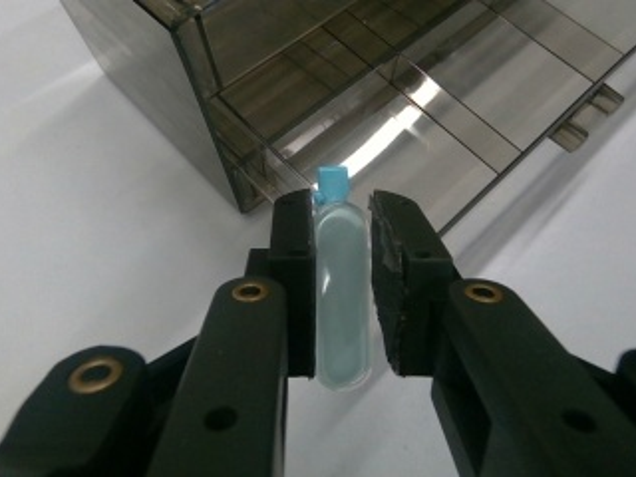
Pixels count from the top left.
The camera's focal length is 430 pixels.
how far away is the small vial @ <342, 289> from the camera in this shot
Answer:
10.0 cm
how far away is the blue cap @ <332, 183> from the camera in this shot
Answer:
10.7 cm
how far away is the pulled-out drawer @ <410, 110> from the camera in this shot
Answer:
23.2 cm
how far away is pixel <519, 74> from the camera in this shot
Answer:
24.1 cm
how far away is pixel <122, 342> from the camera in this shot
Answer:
18.1 cm
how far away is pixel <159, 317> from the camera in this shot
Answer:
18.6 cm
